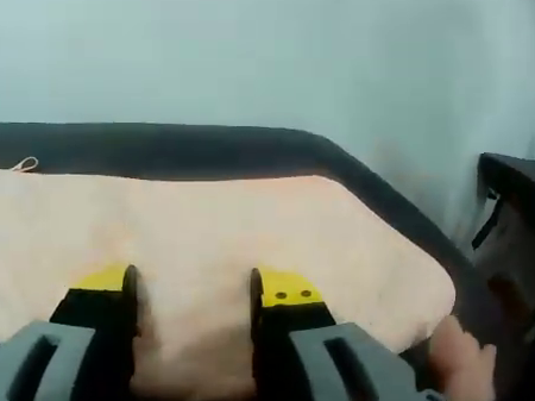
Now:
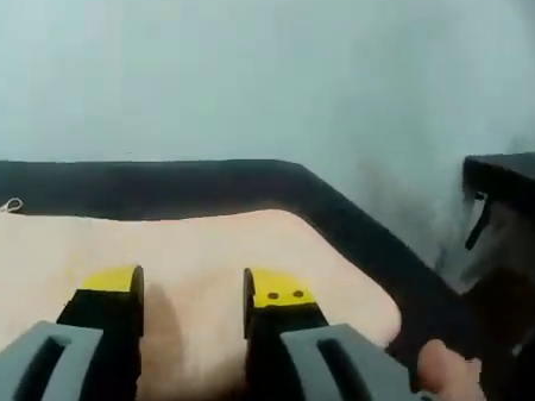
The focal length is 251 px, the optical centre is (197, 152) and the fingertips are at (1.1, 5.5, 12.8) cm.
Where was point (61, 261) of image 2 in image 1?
[79, 225]
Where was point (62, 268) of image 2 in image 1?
[80, 232]
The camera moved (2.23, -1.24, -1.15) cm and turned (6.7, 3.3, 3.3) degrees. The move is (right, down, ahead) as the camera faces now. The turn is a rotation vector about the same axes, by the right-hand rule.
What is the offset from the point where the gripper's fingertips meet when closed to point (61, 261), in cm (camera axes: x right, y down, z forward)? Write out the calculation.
In image 1: (79, 225)
Lens distortion: too large to triangulate
Depth by eye ≈ 15.5 cm
Right of the camera ≈ -10.2 cm
Down from the camera ≈ 8.1 cm
From the fingertips = (right, down, depth) - fingertips = (-10.2, 8.1, 15.5) - (1.1, 5.5, 12.8) = (-11.3, 2.6, 2.7) cm
Between the fingers? no
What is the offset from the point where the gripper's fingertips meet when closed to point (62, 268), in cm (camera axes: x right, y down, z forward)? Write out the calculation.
In image 1: (80, 232)
Lens distortion: too large to triangulate
Depth by eye ≈ 14.8 cm
Right of the camera ≈ -9.8 cm
Down from the camera ≈ 8.3 cm
From the fingertips = (right, down, depth) - fingertips = (-9.8, 8.3, 14.8) - (1.1, 5.5, 12.8) = (-10.9, 2.8, 2.0) cm
Between the fingers? no
